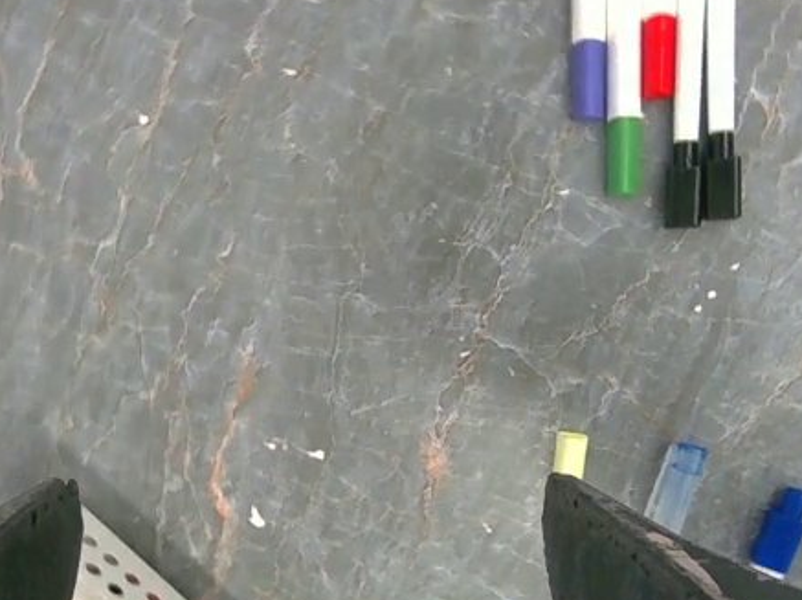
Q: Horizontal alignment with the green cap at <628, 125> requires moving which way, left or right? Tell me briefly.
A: From what I can see, right.
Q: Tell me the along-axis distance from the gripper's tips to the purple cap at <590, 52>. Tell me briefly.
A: 221 mm along the approach axis.
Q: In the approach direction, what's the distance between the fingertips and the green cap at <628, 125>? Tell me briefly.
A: Still 197 mm.
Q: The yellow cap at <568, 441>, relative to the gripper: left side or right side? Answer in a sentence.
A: That's right.
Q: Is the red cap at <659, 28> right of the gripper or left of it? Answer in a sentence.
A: It's right for the red cap at <659, 28>.
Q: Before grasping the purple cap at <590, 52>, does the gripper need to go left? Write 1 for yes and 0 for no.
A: 0
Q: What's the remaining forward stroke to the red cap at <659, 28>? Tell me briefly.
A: Still 220 mm.
